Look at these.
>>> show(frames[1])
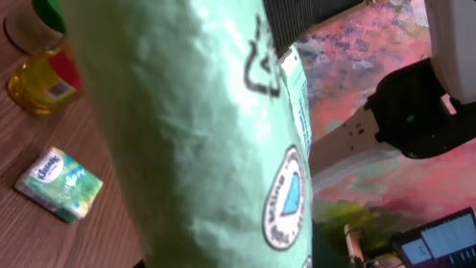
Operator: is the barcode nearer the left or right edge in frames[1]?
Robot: left
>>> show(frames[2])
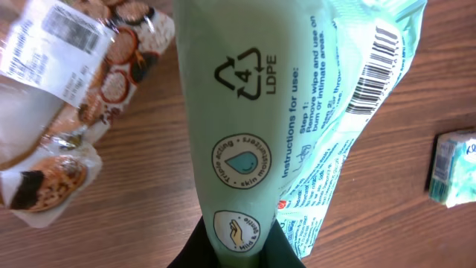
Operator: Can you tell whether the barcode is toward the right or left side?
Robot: left
